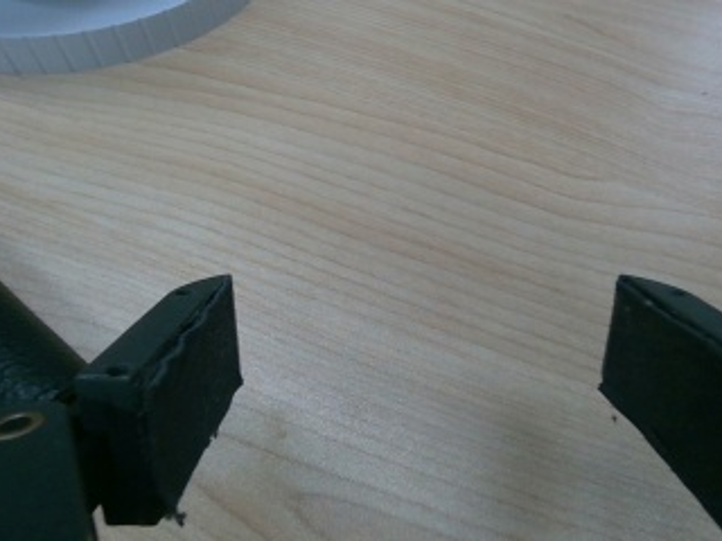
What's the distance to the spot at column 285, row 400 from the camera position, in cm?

Roughly 12.4 cm

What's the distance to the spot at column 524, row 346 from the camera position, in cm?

Roughly 13.1 cm

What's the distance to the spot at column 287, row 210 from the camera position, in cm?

Roughly 15.6 cm

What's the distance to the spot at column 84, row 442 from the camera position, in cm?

Roughly 6.3 cm

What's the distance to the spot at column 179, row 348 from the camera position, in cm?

Roughly 7.2 cm

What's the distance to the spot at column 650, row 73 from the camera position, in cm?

Roughly 19.5 cm

